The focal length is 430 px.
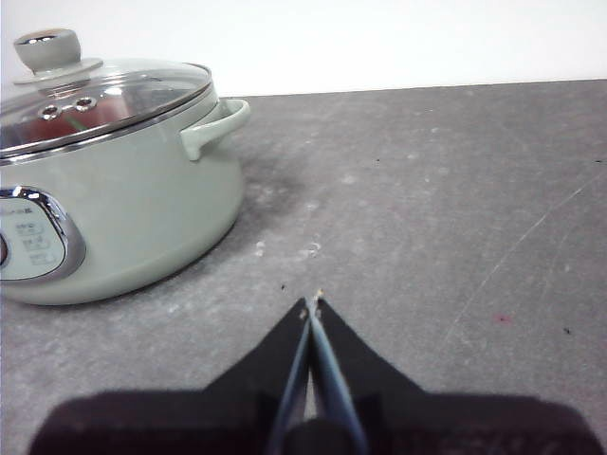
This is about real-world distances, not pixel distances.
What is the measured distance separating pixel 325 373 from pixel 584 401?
0.661 feet

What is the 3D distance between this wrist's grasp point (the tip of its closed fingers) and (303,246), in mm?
250

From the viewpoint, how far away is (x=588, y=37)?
0.62 meters

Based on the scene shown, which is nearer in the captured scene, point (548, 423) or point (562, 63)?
point (548, 423)

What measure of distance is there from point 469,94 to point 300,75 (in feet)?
1.00

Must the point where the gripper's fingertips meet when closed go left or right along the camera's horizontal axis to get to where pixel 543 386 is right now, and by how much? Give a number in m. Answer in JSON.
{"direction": "right", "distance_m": 0.129}

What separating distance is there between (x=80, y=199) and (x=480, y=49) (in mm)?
633

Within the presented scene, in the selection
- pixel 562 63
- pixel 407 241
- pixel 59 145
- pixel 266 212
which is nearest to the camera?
pixel 59 145

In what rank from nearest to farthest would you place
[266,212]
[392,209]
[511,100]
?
[392,209], [266,212], [511,100]

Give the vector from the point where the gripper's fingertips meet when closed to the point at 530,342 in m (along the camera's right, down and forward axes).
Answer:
(0.135, 0.046, 0.130)

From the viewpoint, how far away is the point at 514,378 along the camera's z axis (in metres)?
0.24

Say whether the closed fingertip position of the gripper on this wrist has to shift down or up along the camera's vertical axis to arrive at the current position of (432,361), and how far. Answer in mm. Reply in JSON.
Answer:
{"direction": "down", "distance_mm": 57}

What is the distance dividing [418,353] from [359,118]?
0.45 meters

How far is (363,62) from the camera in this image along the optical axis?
0.75 metres

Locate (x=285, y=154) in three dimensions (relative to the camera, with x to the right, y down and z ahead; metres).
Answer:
(-0.035, -0.095, 0.570)

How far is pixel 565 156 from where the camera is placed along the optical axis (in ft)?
1.49

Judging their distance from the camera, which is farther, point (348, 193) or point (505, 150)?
point (505, 150)

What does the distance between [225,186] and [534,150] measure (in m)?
0.34

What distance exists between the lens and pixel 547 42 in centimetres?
64.5

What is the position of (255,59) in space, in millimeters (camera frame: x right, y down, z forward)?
(-104, -314, 806)

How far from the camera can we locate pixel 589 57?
63.9 centimetres

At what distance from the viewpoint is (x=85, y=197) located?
11.36 inches

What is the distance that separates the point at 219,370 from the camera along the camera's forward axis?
0.28 m

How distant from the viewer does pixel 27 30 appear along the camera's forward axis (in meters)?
0.91

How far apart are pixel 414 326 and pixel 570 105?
45.5 centimetres

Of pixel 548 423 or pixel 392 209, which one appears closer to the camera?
pixel 548 423

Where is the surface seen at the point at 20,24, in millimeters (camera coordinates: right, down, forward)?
(-619, -431, 906)
